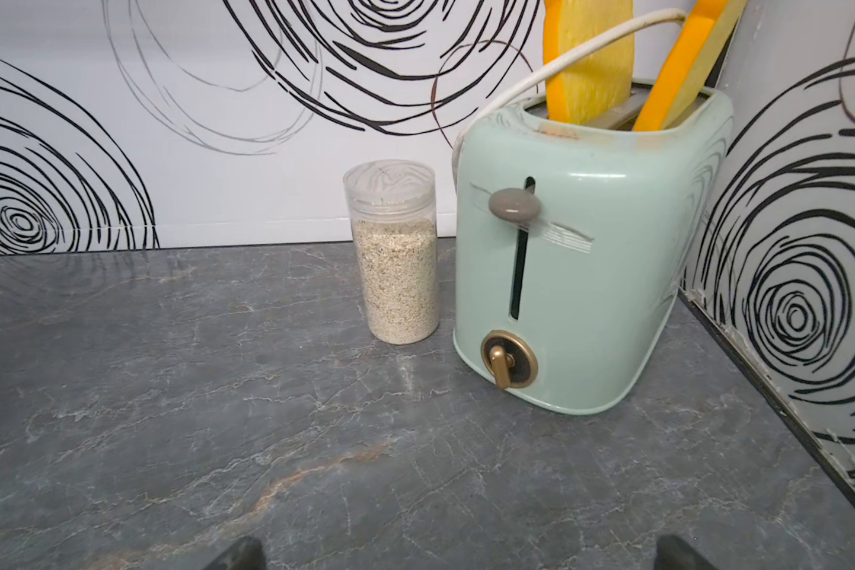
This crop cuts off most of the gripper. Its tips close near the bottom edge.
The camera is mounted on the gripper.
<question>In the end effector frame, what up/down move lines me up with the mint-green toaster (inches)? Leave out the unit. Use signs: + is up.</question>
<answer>2.1</answer>
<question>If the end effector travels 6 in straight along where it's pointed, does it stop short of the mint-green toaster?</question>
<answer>no</answer>
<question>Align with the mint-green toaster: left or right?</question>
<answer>right</answer>
